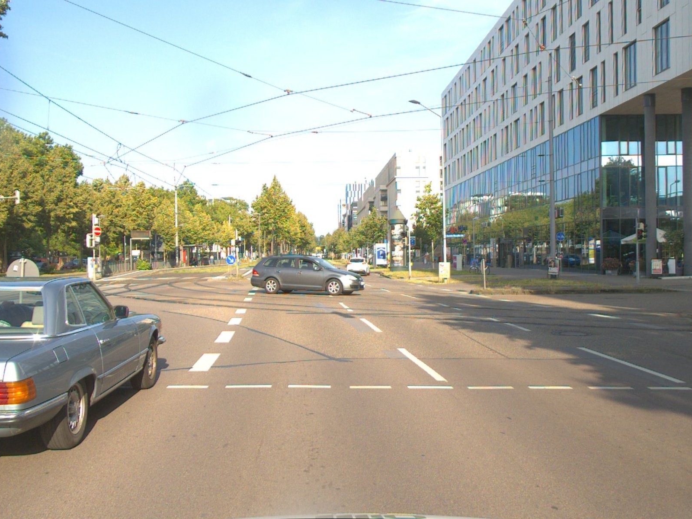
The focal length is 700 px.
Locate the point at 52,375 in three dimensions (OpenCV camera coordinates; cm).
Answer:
(-203, 77, 479)

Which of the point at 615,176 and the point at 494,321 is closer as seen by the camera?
the point at 494,321

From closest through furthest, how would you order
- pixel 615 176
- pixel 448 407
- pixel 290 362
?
pixel 448 407, pixel 290 362, pixel 615 176

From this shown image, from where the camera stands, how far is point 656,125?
4964 cm

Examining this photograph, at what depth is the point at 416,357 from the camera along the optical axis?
1040 centimetres

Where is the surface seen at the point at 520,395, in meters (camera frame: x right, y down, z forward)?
(1.90, 1.41, 7.65)

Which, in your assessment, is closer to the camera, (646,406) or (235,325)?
(646,406)

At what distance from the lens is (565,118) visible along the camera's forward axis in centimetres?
5594

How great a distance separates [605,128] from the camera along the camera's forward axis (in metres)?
49.8

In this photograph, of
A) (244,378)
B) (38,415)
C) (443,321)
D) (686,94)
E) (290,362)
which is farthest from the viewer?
(686,94)

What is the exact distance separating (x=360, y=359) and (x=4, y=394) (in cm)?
624

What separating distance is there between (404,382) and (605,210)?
45.0 meters

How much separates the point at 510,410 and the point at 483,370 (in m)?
2.18

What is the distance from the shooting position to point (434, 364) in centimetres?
966

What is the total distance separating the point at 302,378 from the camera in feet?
27.8

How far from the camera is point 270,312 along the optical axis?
60.1 feet

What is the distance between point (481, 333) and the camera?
13.3 m

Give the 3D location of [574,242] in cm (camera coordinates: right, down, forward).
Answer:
(1768, -125, 5433)

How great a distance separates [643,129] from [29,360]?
146 ft

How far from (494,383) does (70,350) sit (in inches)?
195

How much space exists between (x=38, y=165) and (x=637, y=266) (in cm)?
6382

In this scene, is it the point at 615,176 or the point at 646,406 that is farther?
the point at 615,176

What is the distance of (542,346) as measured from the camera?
37.2ft
